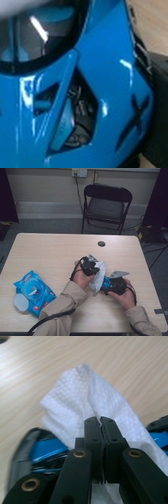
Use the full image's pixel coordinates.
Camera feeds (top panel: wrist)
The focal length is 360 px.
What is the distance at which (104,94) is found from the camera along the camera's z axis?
7.9 centimetres

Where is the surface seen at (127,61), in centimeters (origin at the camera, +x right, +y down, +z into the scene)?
(0.9, -0.5, 8.3)

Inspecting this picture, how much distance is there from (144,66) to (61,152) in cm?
2.6

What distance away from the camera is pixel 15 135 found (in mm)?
73

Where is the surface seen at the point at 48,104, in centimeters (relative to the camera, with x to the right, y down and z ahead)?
(-0.7, 0.4, 7.6)

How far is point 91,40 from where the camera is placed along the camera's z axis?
8.3 centimetres

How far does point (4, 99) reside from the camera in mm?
74

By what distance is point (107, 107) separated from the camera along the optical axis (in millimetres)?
79

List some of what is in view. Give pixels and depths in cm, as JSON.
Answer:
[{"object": "blue toy car", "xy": [18, 104], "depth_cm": 7.4}]

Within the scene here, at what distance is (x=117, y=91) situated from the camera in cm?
8.0

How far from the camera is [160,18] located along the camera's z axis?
13.5 centimetres

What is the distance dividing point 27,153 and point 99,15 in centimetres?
3.6

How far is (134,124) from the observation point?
0.266ft

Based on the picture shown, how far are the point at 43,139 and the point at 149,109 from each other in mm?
24
